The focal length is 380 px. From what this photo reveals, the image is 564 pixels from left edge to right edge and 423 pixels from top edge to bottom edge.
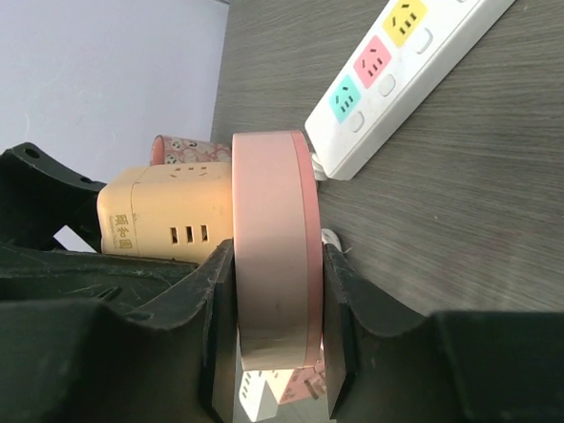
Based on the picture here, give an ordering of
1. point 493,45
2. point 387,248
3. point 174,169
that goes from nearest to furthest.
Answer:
point 174,169
point 493,45
point 387,248

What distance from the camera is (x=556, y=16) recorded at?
0.733 ft

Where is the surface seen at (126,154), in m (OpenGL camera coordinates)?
(-0.298, 0.110, -0.718)

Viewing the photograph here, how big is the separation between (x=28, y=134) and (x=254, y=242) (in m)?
0.681

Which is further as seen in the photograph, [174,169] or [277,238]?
[174,169]

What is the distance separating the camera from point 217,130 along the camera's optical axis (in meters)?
0.688

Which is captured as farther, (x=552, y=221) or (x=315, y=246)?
(x=552, y=221)

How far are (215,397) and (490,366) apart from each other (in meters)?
0.074

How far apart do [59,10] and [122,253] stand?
636mm

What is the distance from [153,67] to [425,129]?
57.1 centimetres

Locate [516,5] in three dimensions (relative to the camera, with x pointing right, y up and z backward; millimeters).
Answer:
(159, 139, -244)

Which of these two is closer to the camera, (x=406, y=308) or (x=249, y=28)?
(x=406, y=308)

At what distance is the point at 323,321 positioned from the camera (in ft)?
0.424

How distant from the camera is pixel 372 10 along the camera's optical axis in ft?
1.181

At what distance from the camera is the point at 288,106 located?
19.01 inches

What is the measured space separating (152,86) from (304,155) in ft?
2.184

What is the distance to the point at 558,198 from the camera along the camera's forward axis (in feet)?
0.721

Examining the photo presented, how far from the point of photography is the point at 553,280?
22.1 centimetres

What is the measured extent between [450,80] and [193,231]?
23.8cm

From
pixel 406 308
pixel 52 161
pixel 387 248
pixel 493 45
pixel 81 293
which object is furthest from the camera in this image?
pixel 387 248

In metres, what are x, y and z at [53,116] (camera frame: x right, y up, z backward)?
(-0.392, 0.163, -0.643)

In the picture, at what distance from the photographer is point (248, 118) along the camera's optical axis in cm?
57.9

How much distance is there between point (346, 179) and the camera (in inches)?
14.63
